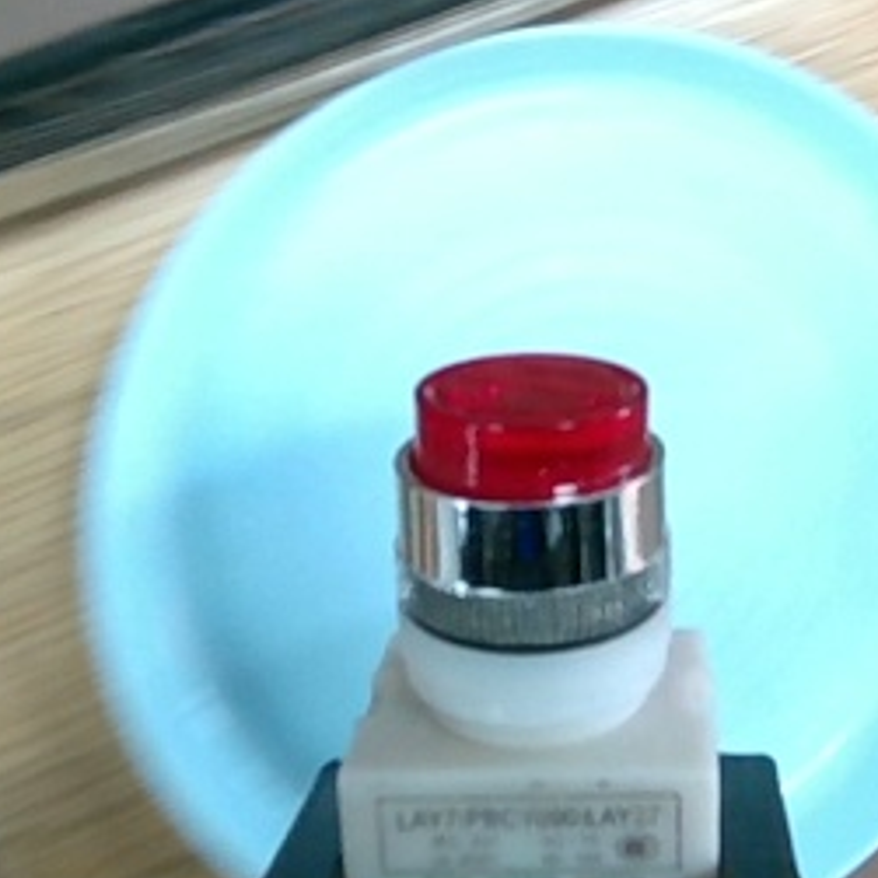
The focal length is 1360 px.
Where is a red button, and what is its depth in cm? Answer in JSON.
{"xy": [519, 428], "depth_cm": 13.1}
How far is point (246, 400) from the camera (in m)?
0.25
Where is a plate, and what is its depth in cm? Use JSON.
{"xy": [673, 204], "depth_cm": 26.8}
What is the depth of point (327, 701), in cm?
26.1
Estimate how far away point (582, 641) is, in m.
0.13
